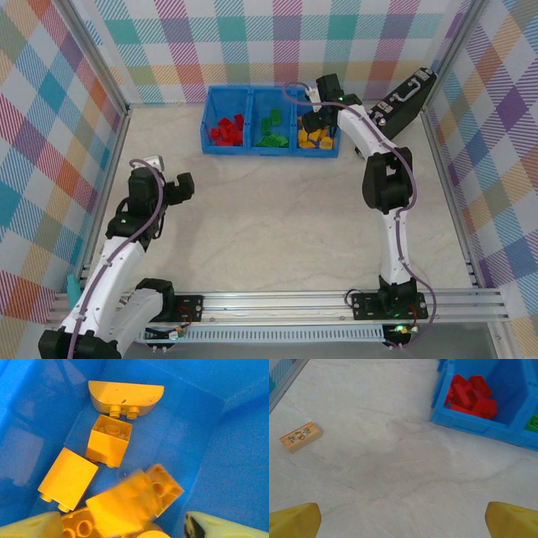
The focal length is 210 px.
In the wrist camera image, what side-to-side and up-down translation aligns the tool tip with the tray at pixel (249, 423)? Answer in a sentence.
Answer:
I'd say 97mm right and 18mm up.
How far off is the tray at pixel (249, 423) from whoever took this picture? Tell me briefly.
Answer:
Somewhere near 157mm.
